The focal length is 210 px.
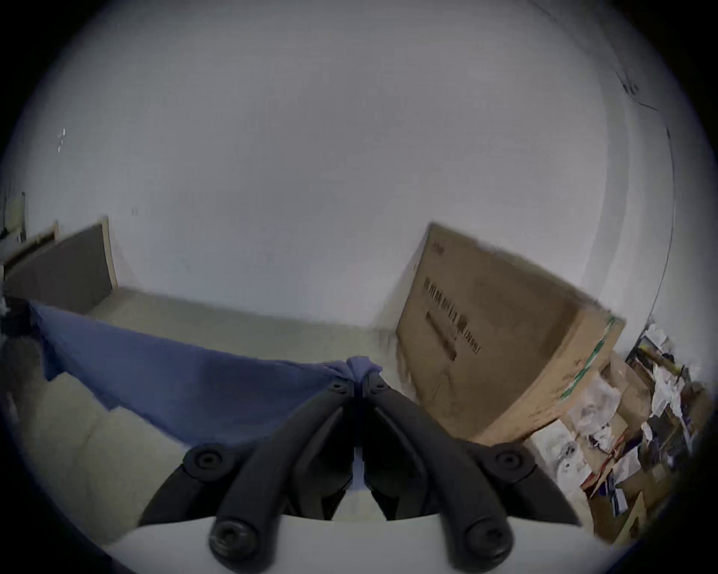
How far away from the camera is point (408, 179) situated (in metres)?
0.659

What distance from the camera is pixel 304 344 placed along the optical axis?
70.1cm

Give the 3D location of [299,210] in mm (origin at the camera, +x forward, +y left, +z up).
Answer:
(668, 200, 257)

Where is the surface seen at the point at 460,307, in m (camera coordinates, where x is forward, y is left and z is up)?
(0.502, -0.261, -0.052)

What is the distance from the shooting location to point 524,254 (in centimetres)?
83.4

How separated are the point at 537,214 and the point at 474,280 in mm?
721

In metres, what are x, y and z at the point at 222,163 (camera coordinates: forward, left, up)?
(0.552, 0.471, 0.428)

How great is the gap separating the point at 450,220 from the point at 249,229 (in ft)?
2.418

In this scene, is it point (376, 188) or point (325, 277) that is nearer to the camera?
point (376, 188)

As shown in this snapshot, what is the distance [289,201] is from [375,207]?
0.292 meters

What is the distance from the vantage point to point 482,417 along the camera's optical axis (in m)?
0.335

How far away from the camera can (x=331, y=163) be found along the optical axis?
2.008ft

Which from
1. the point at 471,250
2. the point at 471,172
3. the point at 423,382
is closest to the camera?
the point at 471,250

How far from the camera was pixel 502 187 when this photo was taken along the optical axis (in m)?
0.681

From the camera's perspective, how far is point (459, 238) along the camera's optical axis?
0.554m

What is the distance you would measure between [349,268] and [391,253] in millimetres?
167

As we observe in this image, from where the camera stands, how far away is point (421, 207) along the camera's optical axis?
0.705 metres

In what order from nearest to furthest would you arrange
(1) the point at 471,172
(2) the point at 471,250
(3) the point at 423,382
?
(2) the point at 471,250 < (3) the point at 423,382 < (1) the point at 471,172

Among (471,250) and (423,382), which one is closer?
(471,250)

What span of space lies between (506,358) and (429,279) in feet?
1.344

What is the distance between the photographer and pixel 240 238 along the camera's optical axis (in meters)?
0.678

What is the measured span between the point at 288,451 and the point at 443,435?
0.163ft

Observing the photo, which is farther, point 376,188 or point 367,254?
point 367,254
